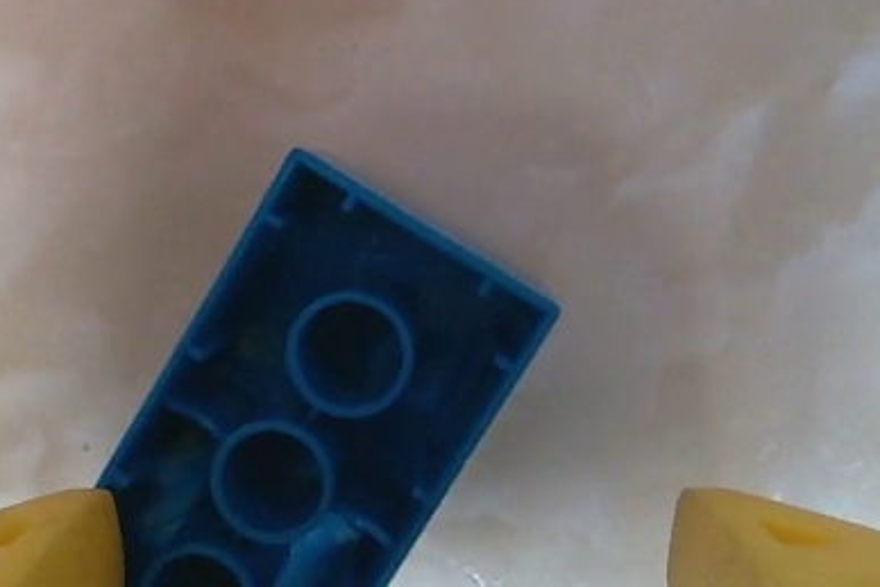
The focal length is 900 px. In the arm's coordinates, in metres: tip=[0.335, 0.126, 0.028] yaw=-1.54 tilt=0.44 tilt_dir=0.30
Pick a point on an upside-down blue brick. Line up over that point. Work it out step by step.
Upside-down blue brick: at (323, 415)
Spot straight below the gripper: (396, 534)
Gap right in the image ≈ -0.008 m
Gap up in the image ≈ 0.012 m
Image right, in the arm's axes = (cos(yaw), sin(yaw)) = (cos(-1.54), sin(-1.54)) = (0.031, -1.000)
Image up, in the arm's axes = (-sin(yaw), cos(yaw)) = (1.000, 0.031)
Move = gap right × image right + gap up × image up = -0.008 × (0.031, -1.000) + 0.012 × (1.000, 0.031) = (0.012, 0.008) m
Goal = tip + move = (0.335, 0.126) + (0.012, 0.008) = (0.347, 0.134) m
Distance to move = √(0.012² + 0.008²) = 0.014 m
Lined up before moving (within 0.02 m)? 0.014 < 0.02, so yes
